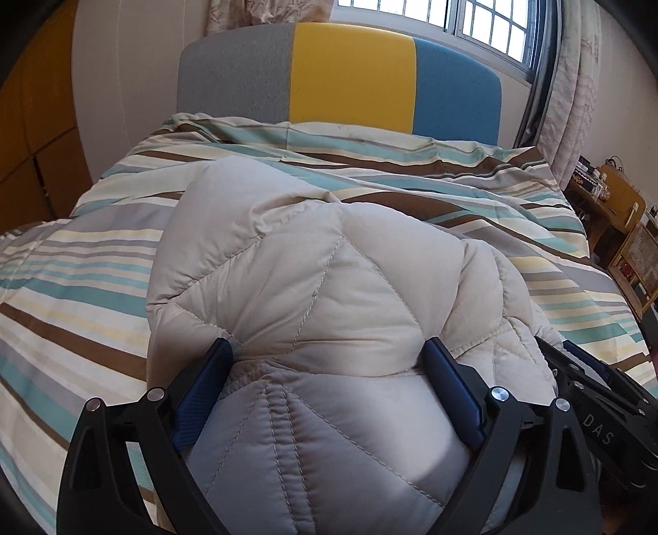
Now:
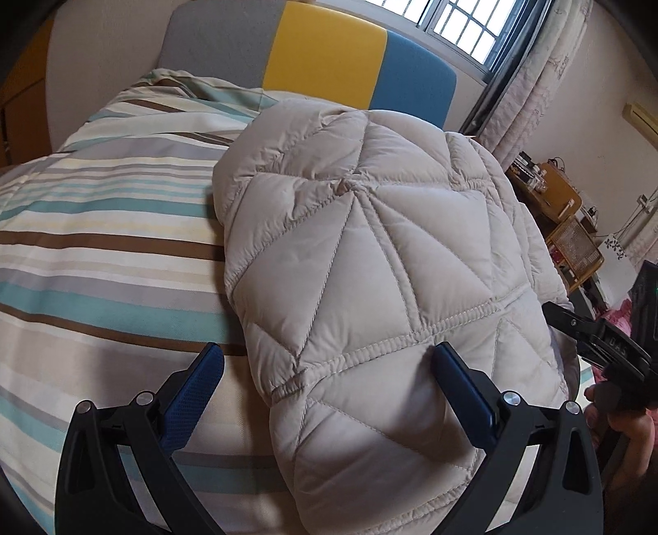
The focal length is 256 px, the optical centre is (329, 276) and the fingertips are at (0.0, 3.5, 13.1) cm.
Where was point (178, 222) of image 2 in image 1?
[132, 326]
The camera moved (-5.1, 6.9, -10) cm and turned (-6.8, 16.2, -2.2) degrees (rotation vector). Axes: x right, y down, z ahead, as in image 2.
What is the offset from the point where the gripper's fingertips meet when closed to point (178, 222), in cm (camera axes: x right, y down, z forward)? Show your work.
Same point in image 1: (132, 326)
Lens distortion: too large to triangulate
Depth ≈ 20.9 cm
Right of the camera ≈ -14.4 cm
Down from the camera ≈ -5.2 cm
From the fingertips = (right, down, depth) - fingertips = (-14.4, -5.2, 20.9) - (0.0, 3.5, 13.1) = (-14.4, -8.7, 7.8) cm
Is that point where the fingertips would close? no
